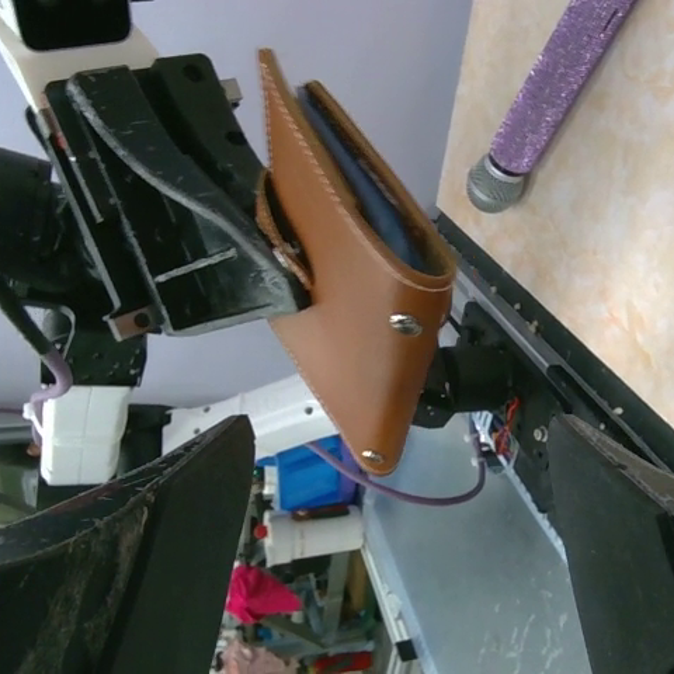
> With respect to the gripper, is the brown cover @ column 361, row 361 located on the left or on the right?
left
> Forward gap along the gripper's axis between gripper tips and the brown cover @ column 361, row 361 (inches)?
0.6 inches
